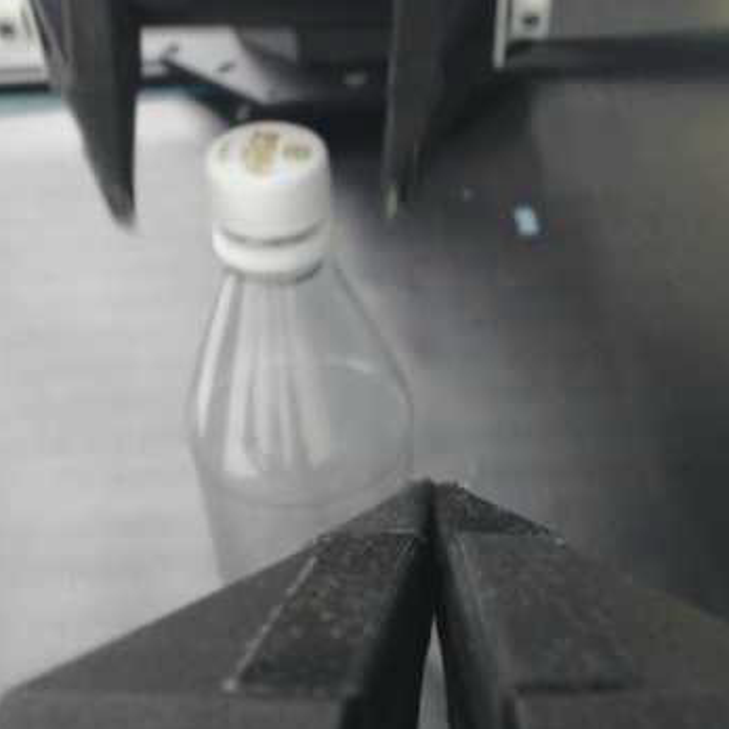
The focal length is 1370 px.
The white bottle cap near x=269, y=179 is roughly 30 mm across.
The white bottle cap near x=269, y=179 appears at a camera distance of 332 mm.
